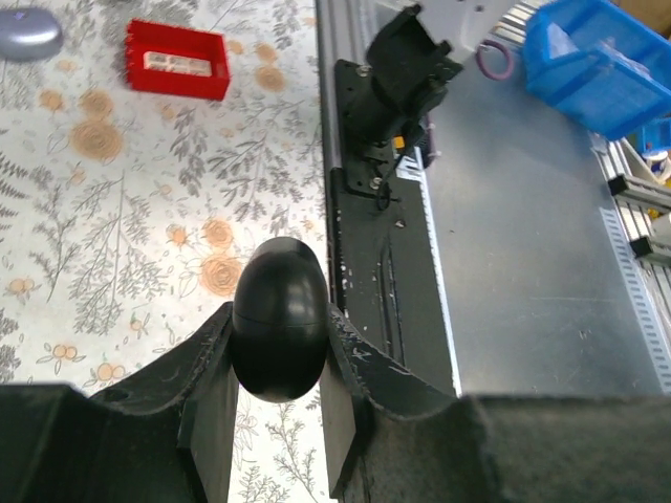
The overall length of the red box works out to 4 inches.
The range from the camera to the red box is 18 inches.
